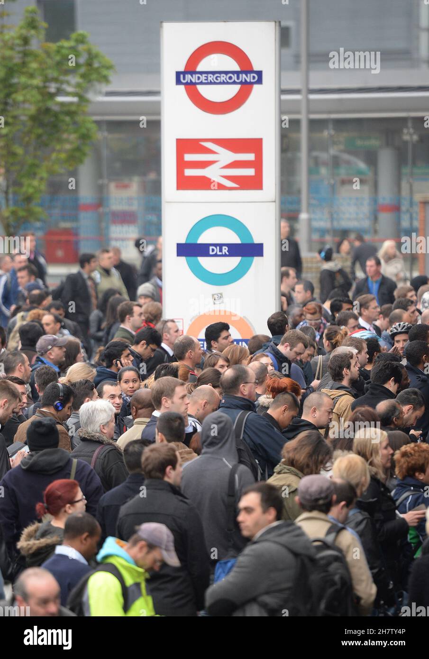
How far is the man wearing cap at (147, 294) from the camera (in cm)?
2559.4
